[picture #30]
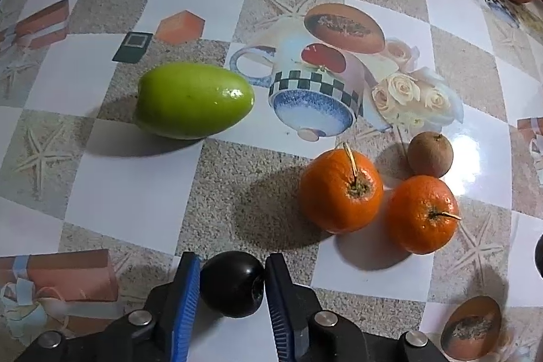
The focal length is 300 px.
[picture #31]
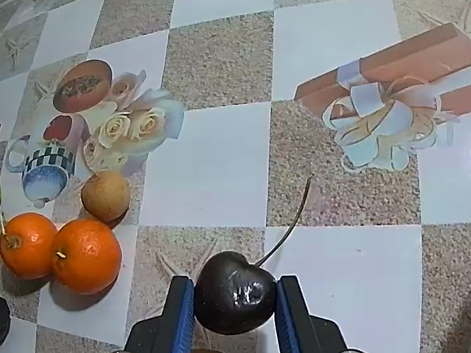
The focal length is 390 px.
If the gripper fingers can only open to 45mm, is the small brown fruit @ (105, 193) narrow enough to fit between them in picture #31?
Yes
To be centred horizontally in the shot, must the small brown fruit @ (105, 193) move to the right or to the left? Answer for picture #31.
Right
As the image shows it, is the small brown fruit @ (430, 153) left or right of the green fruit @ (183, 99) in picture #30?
Right
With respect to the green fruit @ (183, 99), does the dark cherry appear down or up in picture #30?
Down
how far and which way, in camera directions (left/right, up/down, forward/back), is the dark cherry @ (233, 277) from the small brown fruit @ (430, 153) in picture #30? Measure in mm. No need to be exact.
97mm left, 53mm down and 6mm back
